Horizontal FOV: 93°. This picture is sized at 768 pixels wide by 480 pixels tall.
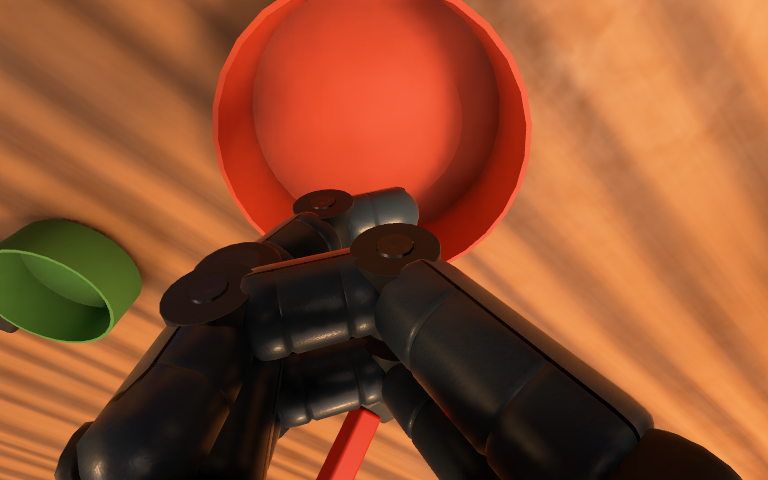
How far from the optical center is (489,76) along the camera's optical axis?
7.91 inches

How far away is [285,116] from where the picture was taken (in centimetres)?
21.6

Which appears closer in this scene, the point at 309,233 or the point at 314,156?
the point at 309,233

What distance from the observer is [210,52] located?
7.90 inches

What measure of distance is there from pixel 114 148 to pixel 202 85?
0.254ft

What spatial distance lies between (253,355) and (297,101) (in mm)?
178

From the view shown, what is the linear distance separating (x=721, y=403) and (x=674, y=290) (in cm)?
19.3

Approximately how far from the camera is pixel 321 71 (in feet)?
0.66

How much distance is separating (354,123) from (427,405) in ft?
0.59

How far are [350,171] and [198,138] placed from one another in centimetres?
9.6

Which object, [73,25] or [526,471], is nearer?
[526,471]

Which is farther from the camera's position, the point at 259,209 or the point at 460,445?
the point at 259,209

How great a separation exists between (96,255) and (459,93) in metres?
0.27

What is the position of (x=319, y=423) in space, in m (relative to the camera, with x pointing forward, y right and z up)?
(0.416, -0.073, -0.208)

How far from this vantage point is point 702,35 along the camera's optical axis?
0.19 meters

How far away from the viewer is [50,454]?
18.66 inches

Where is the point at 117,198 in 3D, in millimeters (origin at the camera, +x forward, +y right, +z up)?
(255, -185, 29)

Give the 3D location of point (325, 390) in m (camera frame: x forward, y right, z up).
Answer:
(0.076, -0.012, -0.031)

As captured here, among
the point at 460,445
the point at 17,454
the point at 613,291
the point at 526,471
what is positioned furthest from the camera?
the point at 17,454

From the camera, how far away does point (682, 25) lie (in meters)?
0.19

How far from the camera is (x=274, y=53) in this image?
197mm

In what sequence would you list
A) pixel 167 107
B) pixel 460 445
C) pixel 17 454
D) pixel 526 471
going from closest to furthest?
pixel 526 471
pixel 460 445
pixel 167 107
pixel 17 454

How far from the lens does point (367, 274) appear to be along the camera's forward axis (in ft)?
0.21
